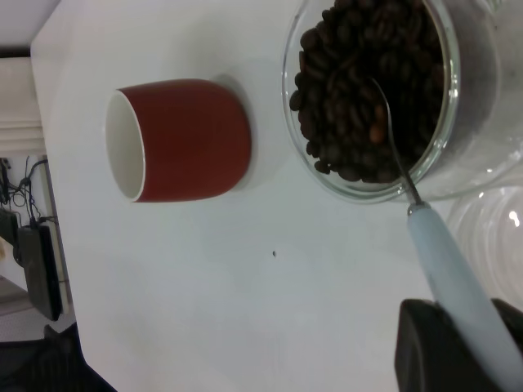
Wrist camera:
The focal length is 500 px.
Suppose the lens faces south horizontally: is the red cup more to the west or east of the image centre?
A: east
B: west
A
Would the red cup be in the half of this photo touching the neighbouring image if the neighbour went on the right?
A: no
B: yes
A
